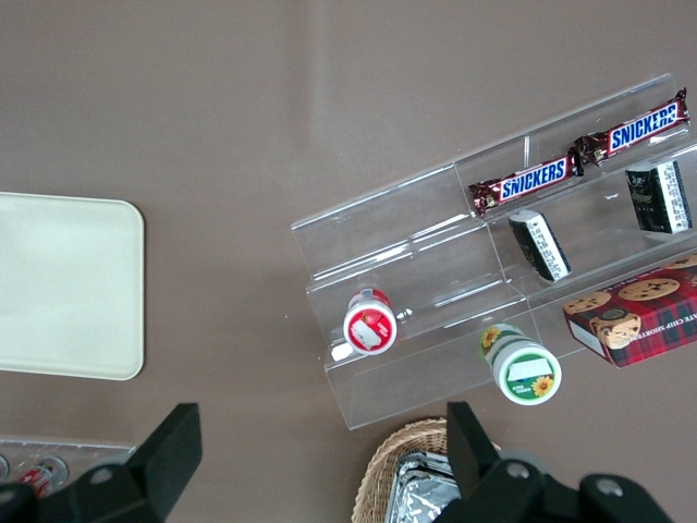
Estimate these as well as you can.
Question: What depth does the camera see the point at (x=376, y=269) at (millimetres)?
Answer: 575 millimetres

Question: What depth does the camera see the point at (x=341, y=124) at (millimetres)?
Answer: 559 millimetres

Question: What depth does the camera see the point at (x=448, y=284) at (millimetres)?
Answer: 583 millimetres

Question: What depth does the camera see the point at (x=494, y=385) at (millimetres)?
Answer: 591 millimetres

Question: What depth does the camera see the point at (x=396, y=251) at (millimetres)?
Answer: 573 millimetres

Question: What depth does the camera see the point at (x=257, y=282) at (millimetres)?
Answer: 594 millimetres

